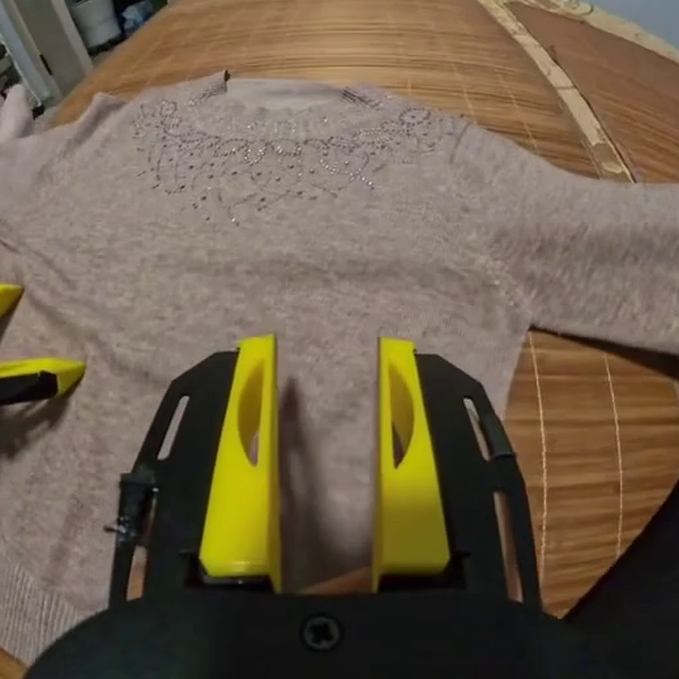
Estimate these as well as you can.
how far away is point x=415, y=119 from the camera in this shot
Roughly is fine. 31 centimetres
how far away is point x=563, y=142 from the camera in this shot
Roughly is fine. 31 centimetres
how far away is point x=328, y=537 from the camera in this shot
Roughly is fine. 18 centimetres
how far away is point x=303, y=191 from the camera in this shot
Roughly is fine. 27 centimetres
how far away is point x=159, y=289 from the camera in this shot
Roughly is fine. 24 centimetres
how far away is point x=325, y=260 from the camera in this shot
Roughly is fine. 25 centimetres
